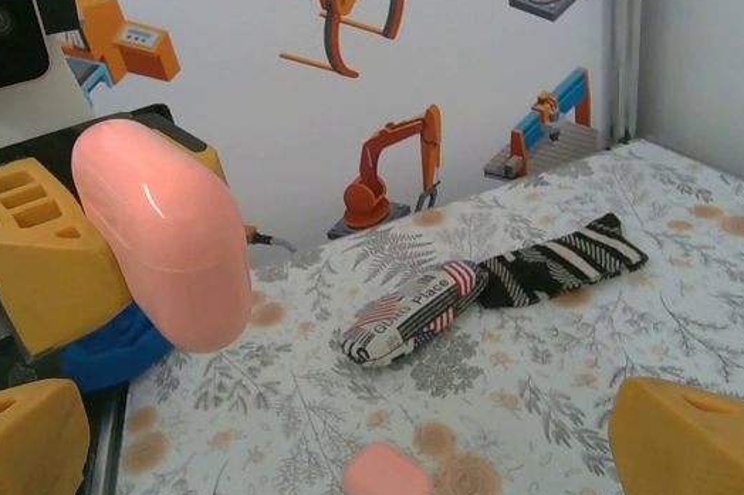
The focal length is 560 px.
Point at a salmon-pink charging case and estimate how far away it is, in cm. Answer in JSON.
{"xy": [168, 219], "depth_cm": 10.5}
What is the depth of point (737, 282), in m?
0.497
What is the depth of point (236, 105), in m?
0.687
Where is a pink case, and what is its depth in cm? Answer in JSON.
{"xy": [382, 478], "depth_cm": 38.1}
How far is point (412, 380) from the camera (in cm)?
47.9
